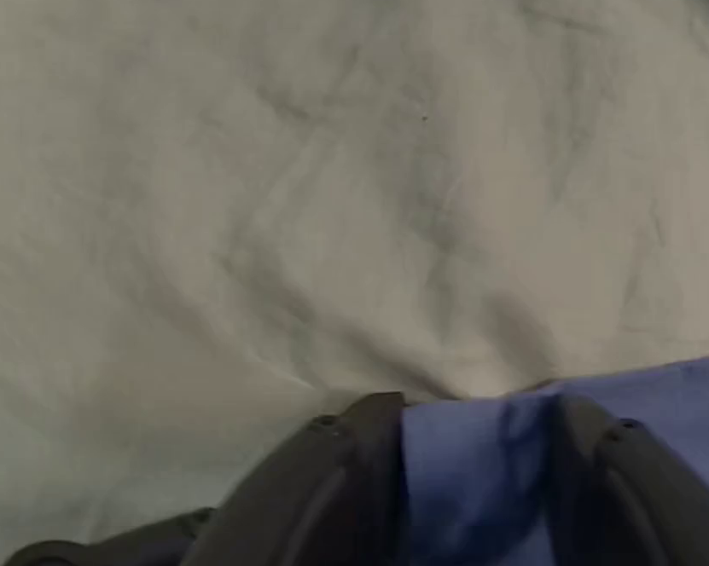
the spot at pixel <371, 222> observed depth: 12 centimetres
depth reading for the spot at pixel <424, 0>: 14 centimetres
distance camera to the spot at pixel <545, 160>: 12 centimetres
the spot at pixel <252, 98> depth estimate: 14 centimetres
3D distance between the spot at pixel <212, 328> and the spot at pixel <371, 222>: 5 centimetres
point-to-point distance the spot at pixel <252, 98>–the spot at pixel <545, 160>: 9 centimetres
